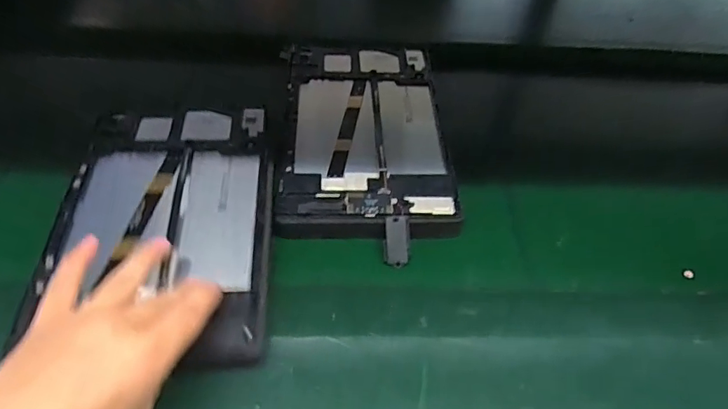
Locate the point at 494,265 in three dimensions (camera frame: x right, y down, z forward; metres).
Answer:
(0.103, 0.048, 0.401)

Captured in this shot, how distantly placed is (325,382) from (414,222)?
0.142 m

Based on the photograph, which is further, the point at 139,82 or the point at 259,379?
the point at 139,82

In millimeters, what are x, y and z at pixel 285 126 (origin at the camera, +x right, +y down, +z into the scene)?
(-71, -71, 462)

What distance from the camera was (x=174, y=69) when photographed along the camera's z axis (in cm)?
109.5

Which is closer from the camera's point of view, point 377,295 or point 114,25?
point 377,295

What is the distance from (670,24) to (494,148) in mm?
394

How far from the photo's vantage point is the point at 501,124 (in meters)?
1.082

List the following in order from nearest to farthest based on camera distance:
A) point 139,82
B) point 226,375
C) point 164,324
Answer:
point 164,324 → point 226,375 → point 139,82

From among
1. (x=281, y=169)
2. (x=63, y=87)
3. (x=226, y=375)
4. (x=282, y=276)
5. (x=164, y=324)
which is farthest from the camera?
(x=63, y=87)

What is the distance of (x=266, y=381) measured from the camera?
33.0cm

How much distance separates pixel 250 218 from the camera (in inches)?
15.09

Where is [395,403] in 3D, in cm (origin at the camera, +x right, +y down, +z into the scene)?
(2.1, 12.8, 32.6)

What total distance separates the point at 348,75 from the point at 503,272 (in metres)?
0.258

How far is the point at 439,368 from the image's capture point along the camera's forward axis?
1.129 ft

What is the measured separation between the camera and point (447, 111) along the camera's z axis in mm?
1139

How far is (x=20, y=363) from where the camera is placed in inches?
9.65

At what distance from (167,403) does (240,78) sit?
98.3cm

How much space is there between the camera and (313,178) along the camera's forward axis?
1.401 feet

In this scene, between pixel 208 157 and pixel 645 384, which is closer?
pixel 645 384

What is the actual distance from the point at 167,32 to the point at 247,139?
0.746 metres

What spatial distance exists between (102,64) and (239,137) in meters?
0.701

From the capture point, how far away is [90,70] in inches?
37.85
